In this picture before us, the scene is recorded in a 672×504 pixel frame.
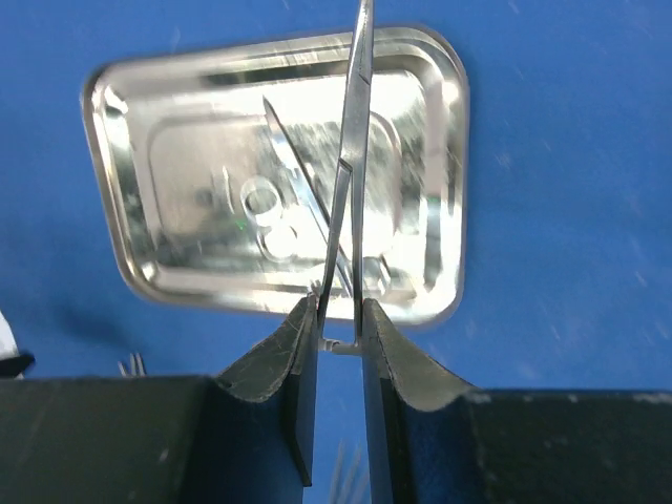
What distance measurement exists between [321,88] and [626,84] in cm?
15.0

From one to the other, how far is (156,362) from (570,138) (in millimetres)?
334

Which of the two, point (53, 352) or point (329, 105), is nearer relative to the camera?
point (329, 105)

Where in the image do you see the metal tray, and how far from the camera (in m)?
[113, 179], 0.293 m

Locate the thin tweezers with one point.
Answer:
(363, 105)

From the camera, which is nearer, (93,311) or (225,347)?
(225,347)

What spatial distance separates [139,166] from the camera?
285 mm

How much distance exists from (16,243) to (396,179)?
33.1 centimetres

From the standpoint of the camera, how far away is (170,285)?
30.8 cm

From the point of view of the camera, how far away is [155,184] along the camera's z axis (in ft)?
0.936

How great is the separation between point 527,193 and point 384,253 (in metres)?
0.085

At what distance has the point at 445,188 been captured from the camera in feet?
0.747

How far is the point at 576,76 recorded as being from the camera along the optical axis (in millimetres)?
194

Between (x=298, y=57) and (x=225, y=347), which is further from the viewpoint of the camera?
(x=225, y=347)

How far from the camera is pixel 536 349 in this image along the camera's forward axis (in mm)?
239

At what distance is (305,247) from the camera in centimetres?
26.5

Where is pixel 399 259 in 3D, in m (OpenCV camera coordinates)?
(0.033, 0.001, 0.249)

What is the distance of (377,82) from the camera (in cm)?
22.1

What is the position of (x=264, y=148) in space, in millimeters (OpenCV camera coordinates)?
(-49, -68, 254)
